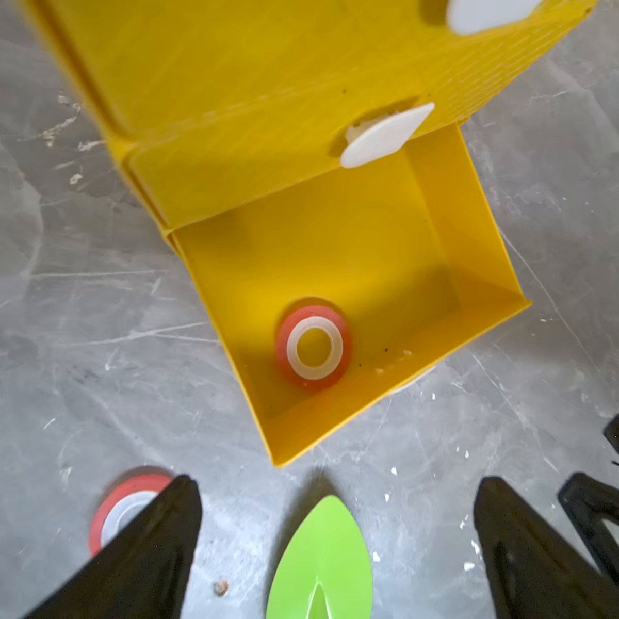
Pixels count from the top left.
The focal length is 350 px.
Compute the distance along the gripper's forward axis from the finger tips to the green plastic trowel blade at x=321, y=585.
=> Roughly 0.064 metres
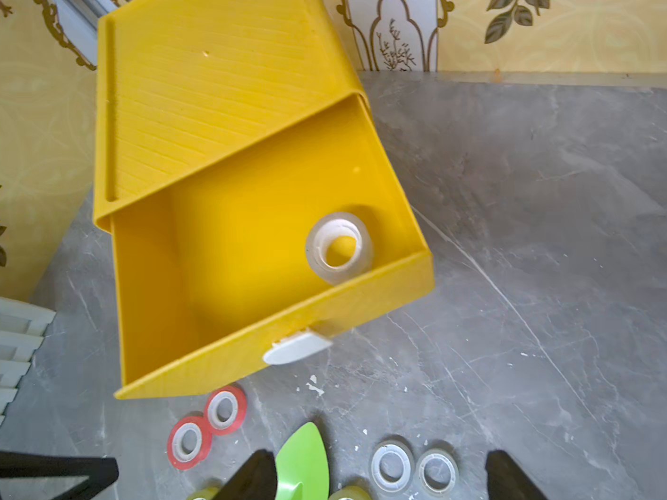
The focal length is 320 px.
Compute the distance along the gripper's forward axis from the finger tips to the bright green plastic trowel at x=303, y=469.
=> Roughly 0.159 metres
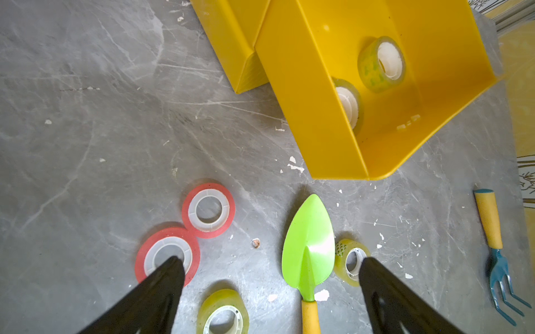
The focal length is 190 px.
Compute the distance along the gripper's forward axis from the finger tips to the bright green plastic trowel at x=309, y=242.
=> Roughly 0.099 metres
